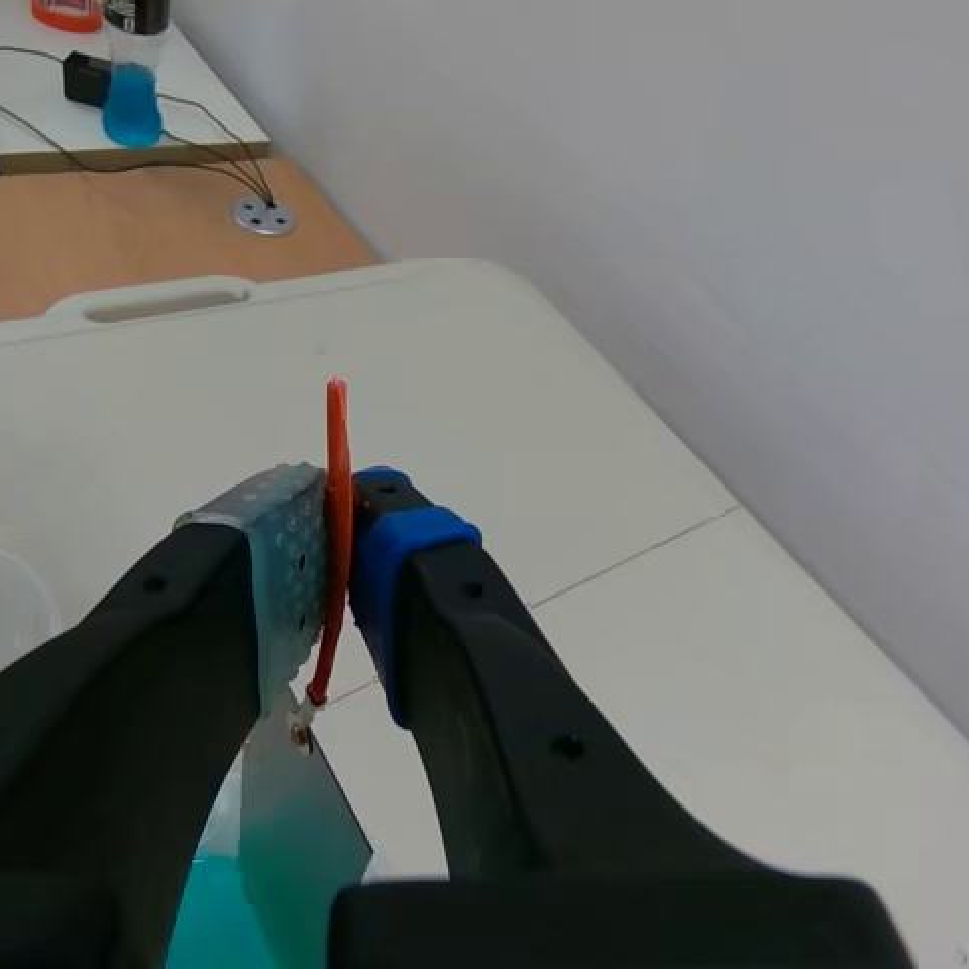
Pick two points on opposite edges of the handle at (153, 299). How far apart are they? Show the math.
True size ≈ 12.7 cm
Edge pixels: (47, 315), (253, 286)
Size in pixels = √((253 − 47)² + (315 − 286)²) = 208 px
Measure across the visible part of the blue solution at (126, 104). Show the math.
True size ≈ 6.1 cm
Edge pixels: (103, 104), (156, 104)
Size in pixels = 156 − 103 = 53 px
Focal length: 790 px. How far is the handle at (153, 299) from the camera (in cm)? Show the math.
Depth = focal length × true size / size in pixels = 790 × 12.7 / 208 = 48.2 cm
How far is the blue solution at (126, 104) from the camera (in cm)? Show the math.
Depth = focal length × true size / size in pixels = 790 × 6.1 / 53 = 90.9 cm
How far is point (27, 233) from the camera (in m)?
0.810
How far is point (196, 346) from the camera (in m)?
0.459
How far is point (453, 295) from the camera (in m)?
0.561
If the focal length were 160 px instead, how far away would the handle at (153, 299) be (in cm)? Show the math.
Depth = focal length × true size / size in pixels = 160 × 12.7 / 208 = 9.8 cm
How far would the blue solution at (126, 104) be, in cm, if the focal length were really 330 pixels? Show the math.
Depth = focal length × true size / size in pixels = 330 × 6.1 / 53 = 38.0 cm
